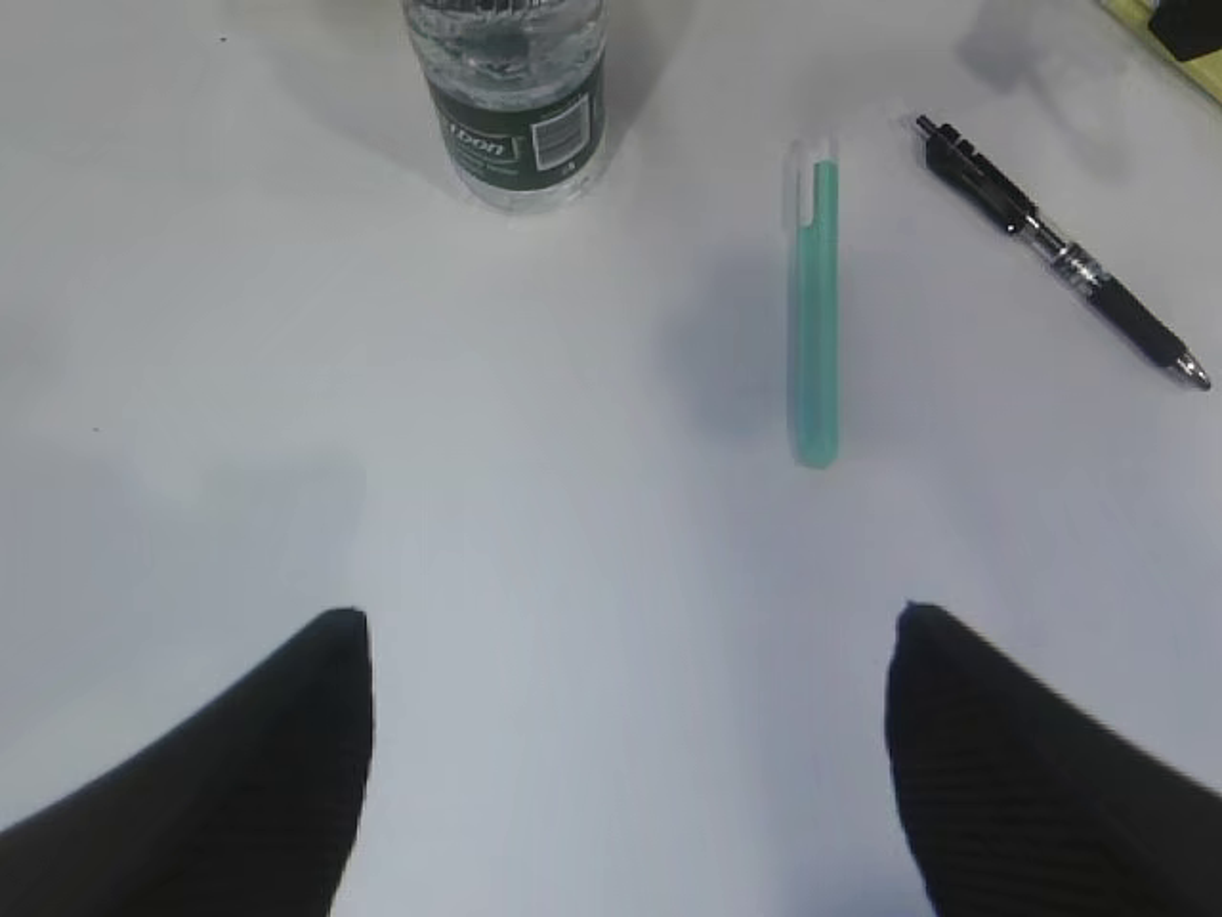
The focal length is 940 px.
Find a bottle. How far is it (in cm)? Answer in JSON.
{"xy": [510, 67], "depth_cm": 26.7}
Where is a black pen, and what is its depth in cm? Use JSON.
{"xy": [951, 157], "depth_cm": 36.4}
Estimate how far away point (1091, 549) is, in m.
0.342
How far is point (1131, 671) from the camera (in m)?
0.333
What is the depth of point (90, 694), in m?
0.327
